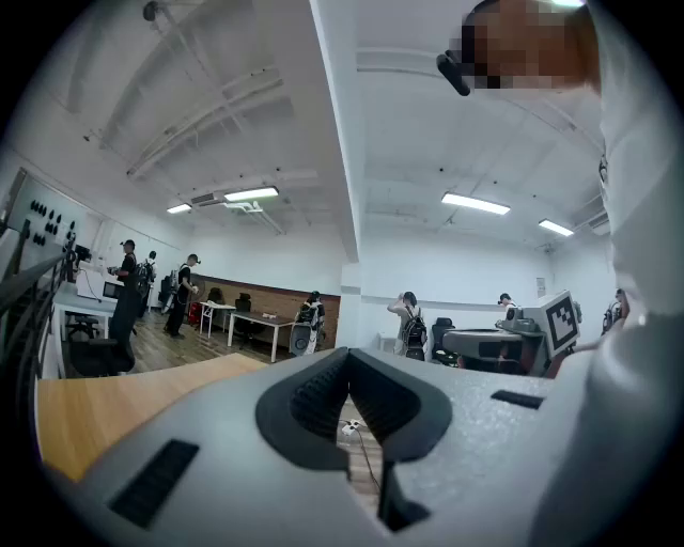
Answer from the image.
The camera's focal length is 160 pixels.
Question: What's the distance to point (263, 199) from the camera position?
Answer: The camera is 318.1 cm from point (263, 199).

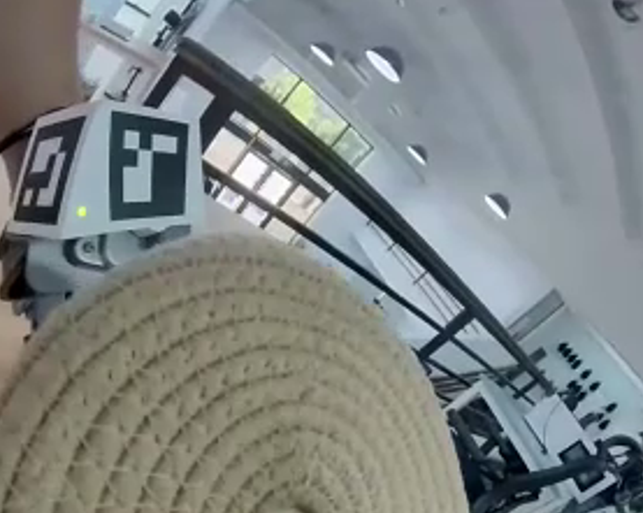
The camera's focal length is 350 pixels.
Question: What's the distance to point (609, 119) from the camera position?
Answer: The camera is 357.5 cm from point (609, 119).

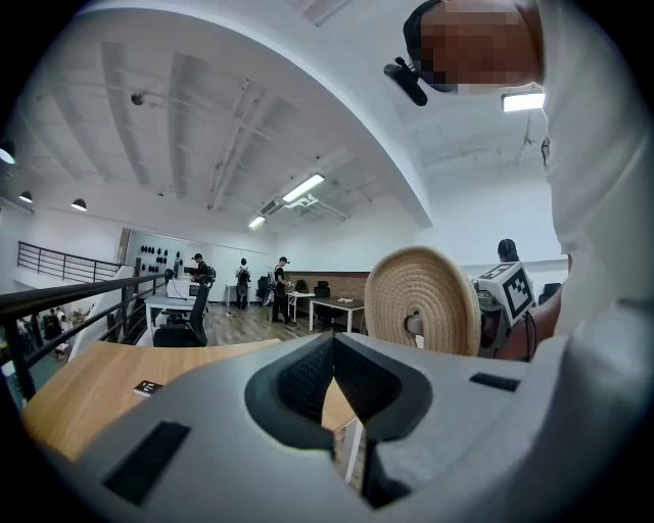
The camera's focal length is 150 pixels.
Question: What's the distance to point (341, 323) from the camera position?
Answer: The camera is 366.9 cm from point (341, 323).

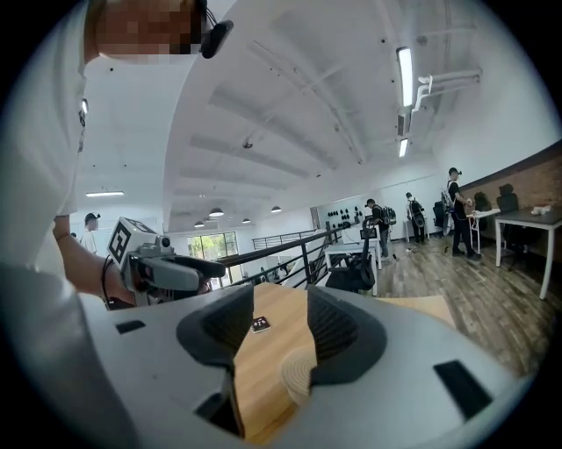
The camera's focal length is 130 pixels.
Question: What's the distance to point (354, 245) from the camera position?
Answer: The camera is 194.4 cm from point (354, 245).

